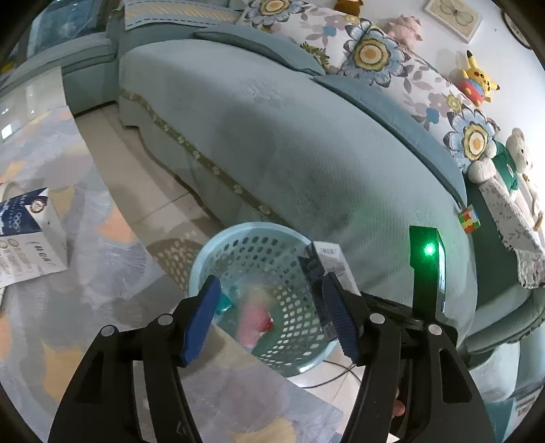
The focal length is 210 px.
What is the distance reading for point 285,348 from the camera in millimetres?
365

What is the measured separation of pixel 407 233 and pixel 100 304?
420mm

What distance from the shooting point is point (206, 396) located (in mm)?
93

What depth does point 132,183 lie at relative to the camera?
1.971ft

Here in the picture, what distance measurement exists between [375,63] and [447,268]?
786mm

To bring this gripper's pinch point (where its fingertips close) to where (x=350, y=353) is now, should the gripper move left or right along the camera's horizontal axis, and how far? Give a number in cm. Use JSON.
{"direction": "right", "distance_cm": 3.2}

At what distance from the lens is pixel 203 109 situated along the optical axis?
16.49 inches

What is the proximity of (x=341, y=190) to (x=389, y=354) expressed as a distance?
0.326 m

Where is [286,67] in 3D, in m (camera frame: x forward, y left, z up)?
(0.568, -0.048, 0.546)

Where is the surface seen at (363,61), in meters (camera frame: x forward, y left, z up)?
(0.595, -0.371, 0.671)

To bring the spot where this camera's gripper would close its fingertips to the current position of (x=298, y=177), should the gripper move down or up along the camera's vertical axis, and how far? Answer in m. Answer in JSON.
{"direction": "up", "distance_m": 0.127}

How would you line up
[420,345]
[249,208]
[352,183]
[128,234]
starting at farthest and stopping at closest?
[249,208]
[352,183]
[128,234]
[420,345]

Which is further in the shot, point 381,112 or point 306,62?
point 306,62

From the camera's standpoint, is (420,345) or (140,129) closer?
(420,345)

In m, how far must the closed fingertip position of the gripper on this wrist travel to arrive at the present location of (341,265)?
0.155

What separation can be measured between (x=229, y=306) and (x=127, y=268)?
1.042 feet

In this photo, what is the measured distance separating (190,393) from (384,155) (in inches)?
19.67

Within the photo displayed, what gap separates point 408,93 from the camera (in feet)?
1.803

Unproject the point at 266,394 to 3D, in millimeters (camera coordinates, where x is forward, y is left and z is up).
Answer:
(107, 4, -113)

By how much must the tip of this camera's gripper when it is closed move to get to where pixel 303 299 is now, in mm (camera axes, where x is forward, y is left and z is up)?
(303, -67, -123)

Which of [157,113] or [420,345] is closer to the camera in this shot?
[420,345]

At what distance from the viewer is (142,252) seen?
133mm

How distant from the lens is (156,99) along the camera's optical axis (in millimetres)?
498

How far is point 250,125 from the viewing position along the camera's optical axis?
0.378 meters

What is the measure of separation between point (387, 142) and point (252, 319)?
537 mm

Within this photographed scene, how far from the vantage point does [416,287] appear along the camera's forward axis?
139mm

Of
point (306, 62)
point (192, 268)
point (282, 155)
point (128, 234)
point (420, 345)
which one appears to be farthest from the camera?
point (306, 62)
